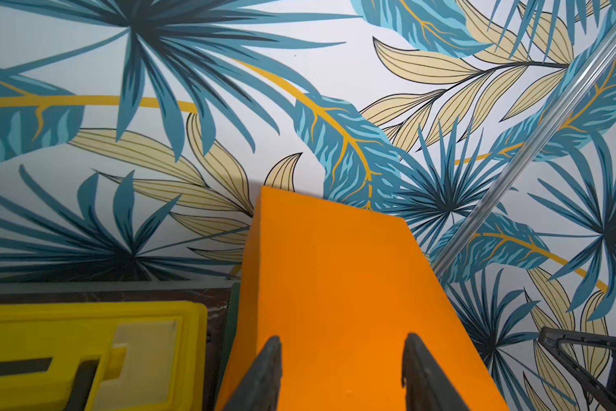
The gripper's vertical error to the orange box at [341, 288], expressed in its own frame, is 0.14 m down.
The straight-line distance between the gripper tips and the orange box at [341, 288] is 0.21 m.
